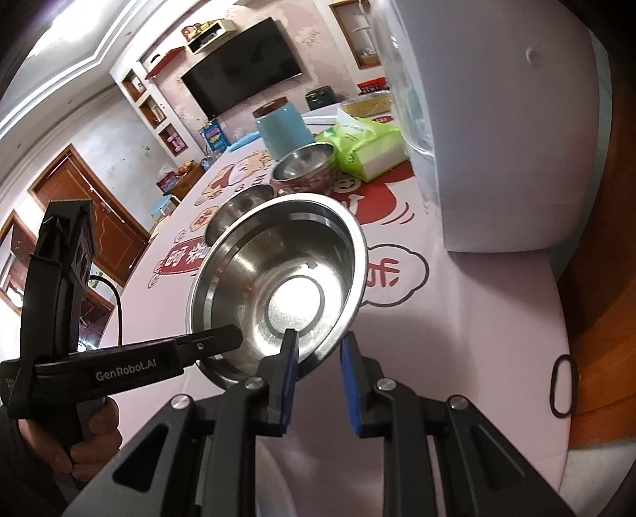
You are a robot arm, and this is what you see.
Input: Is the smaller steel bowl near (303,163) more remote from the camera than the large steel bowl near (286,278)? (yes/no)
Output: Yes.
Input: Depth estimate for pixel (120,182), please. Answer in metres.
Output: 2.470 m.
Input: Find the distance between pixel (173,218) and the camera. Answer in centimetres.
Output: 64.7 cm.
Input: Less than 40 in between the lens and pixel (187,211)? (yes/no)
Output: Yes.
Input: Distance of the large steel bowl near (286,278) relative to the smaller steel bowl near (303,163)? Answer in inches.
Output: 10.0 in.
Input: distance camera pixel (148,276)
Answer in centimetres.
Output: 49.0 cm.
